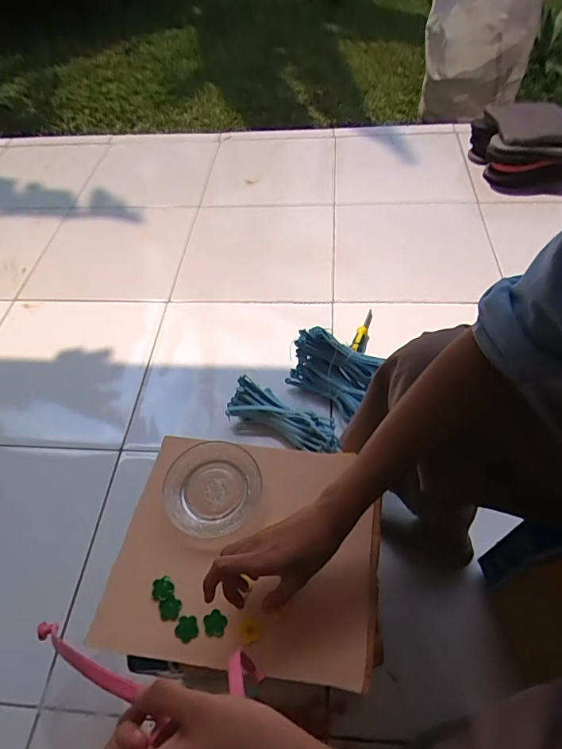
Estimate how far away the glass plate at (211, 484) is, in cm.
53.4
